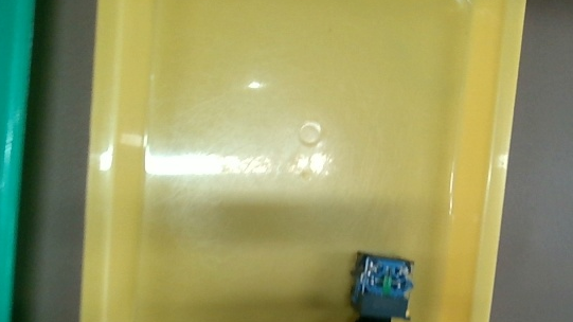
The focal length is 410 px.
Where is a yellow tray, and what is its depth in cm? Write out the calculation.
Location: (120, 278)
Edges: (86, 183), (502, 203)
Apparent size = √((502 − 86)² + (203 − 183)²) = 416 px
Physical size ≈ 26.7 cm
Depth = focal length × physical size / apparent size = 410 × 26.7 / 416 = 26.3 cm
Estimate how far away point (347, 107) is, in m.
0.286
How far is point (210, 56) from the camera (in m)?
0.271
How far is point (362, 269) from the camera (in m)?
0.275
